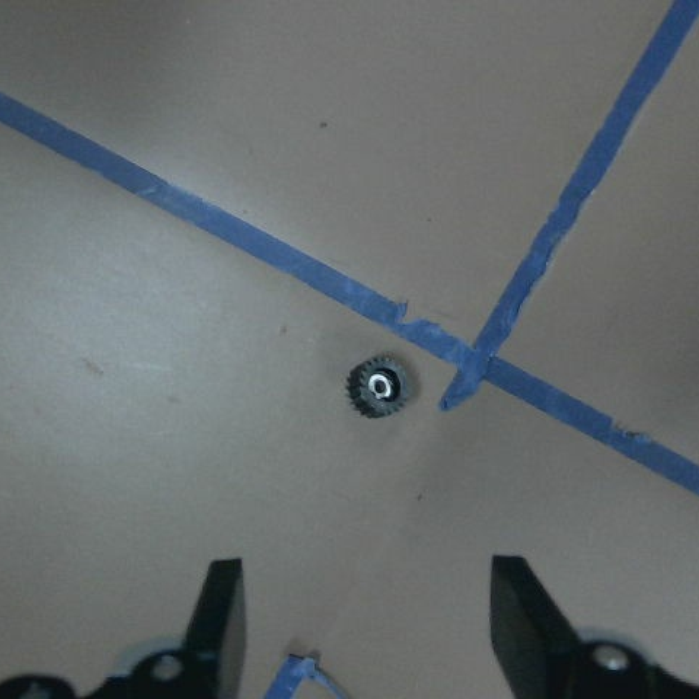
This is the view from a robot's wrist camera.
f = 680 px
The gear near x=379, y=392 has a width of 0.022 meters.
